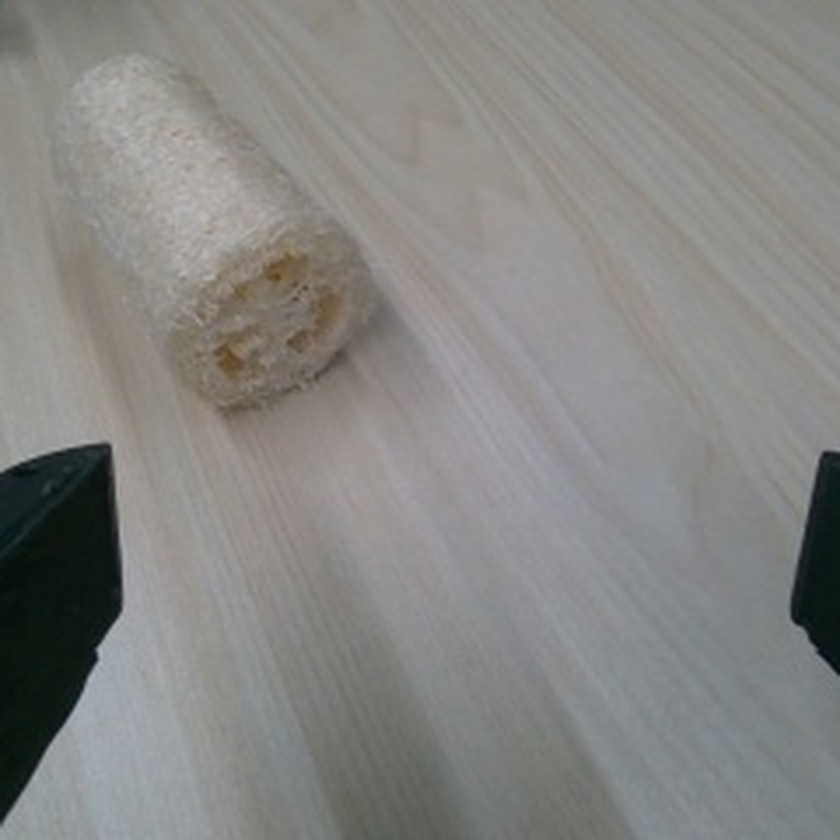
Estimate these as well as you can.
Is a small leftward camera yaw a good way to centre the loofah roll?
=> Yes
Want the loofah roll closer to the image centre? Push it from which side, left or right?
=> Left
